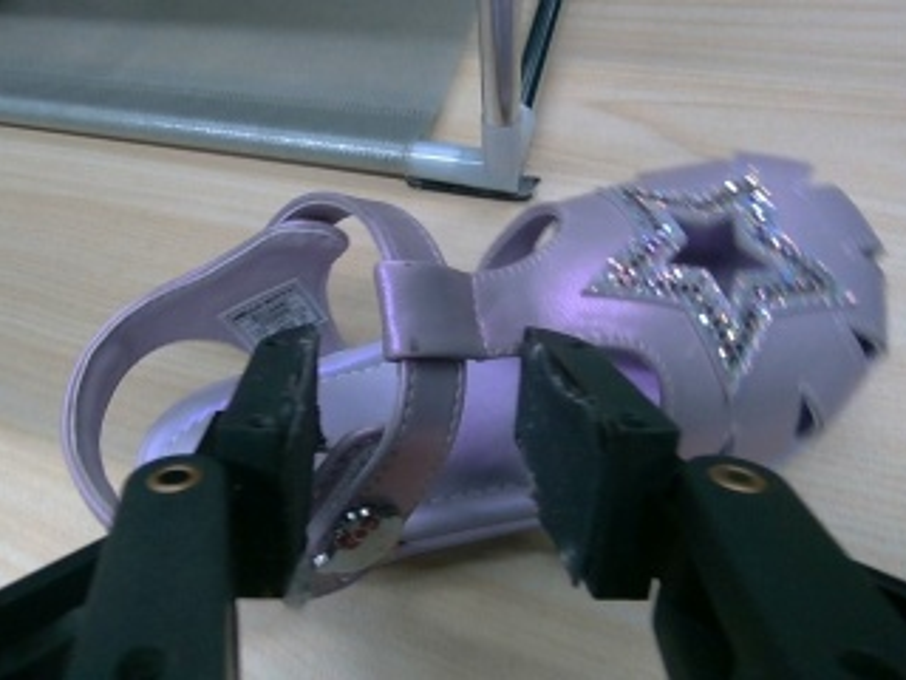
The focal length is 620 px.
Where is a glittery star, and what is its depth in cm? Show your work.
Position in the image: (712, 262)
Edges: (634, 187), (758, 345)
Apparent size = √((758 - 634)² + (345 - 187)²) = 201 px
Real size ≈ 4.0 cm
Depth = focal length × real size / apparent size = 620 × 4.0 / 201 = 12.3 cm
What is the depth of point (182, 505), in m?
0.064
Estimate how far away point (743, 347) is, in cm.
11.2
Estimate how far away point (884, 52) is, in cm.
19.0
